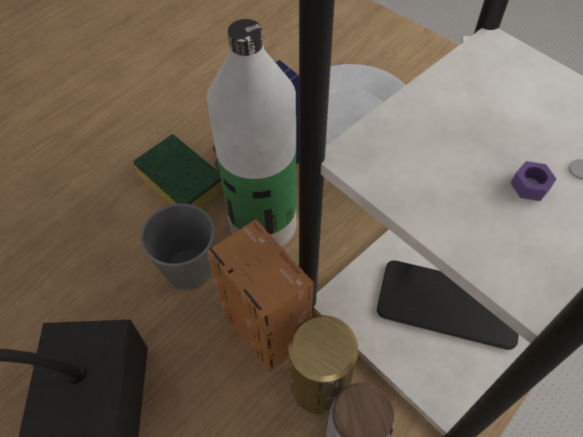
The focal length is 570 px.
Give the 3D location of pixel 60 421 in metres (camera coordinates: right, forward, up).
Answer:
(-0.217, 0.535, -0.191)

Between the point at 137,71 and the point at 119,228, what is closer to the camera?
the point at 119,228

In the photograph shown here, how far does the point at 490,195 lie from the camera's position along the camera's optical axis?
43.1 cm

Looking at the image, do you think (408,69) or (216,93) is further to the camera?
(408,69)

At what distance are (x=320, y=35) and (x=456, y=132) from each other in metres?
0.175

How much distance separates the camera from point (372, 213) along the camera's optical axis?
436 millimetres

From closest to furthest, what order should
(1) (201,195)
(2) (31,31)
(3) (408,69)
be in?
(1) (201,195), (3) (408,69), (2) (31,31)

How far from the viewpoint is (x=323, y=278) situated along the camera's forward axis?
711 mm

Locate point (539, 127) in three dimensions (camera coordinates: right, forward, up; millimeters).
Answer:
(203, 468, 75)

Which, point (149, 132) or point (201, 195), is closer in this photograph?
point (201, 195)

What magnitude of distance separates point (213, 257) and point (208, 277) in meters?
0.158

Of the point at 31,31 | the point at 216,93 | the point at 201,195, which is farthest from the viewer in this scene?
the point at 31,31

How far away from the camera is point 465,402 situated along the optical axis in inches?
24.11

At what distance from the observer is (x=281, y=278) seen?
1.774 feet

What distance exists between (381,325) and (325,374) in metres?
0.160

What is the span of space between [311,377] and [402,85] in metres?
0.515

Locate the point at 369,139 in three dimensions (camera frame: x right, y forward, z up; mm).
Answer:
(63, 462, 64)

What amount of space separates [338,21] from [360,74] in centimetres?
15.1

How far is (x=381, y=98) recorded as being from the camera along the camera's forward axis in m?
0.873

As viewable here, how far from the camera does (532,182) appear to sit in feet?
1.434

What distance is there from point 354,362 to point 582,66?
6.247 feet

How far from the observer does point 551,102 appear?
48.3cm

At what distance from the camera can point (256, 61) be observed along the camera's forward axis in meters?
0.510
